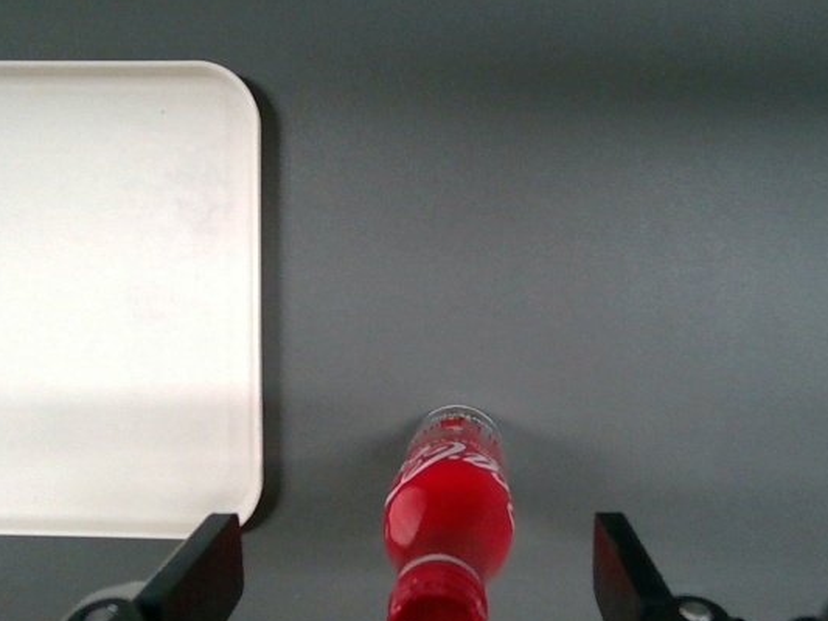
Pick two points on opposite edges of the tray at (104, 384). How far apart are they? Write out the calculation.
Real span ≈ 27.0 cm
Edges: (102, 64), (102, 534)
Apparent span = 534 - 64 = 470 px
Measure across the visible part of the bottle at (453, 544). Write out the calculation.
Real span ≈ 4.5 cm
Edges: (386, 544), (510, 544)
Apparent span = 510 - 386 = 124 px
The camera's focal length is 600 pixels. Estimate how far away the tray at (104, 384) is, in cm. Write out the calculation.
Distance from the camera = focal length × real span / apparent span = 600 × 27.0 / 470 = 34.5 cm
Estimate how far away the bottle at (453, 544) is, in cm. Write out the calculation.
Distance from the camera = focal length × real span / apparent span = 600 × 4.5 / 124 = 21.8 cm
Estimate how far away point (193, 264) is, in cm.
33.8
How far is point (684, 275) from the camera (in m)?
0.33
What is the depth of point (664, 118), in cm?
32.9
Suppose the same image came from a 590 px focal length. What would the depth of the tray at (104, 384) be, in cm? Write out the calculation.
Distance from the camera = focal length × real span / apparent span = 590 × 27.0 / 470 = 33.9 cm
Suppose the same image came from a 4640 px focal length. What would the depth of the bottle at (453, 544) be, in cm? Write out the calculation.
Distance from the camera = focal length × real span / apparent span = 4640 × 4.5 / 124 = 168.4 cm
